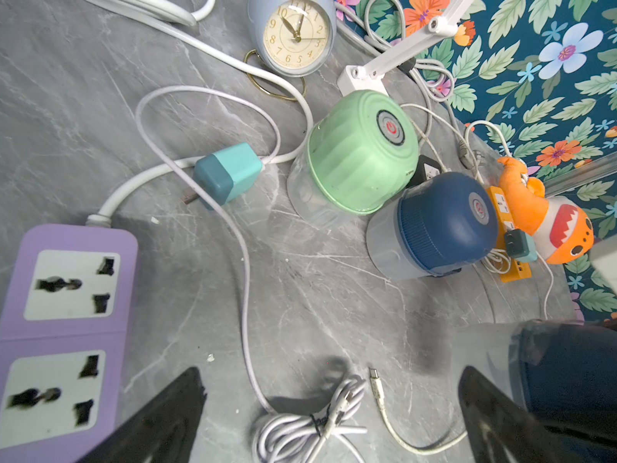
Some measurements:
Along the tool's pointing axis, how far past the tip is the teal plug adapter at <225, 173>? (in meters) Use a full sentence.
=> Ignoring sideways offset, the teal plug adapter at <225, 173> is ahead of the fingertips along the gripper's axis by 0.13m.
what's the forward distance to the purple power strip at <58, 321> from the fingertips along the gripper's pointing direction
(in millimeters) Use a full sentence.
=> The forward distance from the fingertips along the gripper's pointing direction to the purple power strip at <58, 321> is 34mm.
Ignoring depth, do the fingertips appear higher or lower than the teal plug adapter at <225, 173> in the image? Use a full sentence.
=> The fingertips are lower in the image.
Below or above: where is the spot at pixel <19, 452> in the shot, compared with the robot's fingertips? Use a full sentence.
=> In the shot, the spot at pixel <19, 452> is below the robot's fingertips.
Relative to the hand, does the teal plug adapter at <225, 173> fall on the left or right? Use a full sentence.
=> Relative to the end effector, the teal plug adapter at <225, 173> falls on the left.
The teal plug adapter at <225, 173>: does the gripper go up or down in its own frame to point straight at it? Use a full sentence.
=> In gripper coordinates, pointing straight at the teal plug adapter at <225, 173> requires the gripper to move up.
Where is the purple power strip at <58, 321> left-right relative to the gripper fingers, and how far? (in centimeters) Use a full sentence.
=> The side offset from the fingertips to the purple power strip at <58, 321> works out to 14cm left.
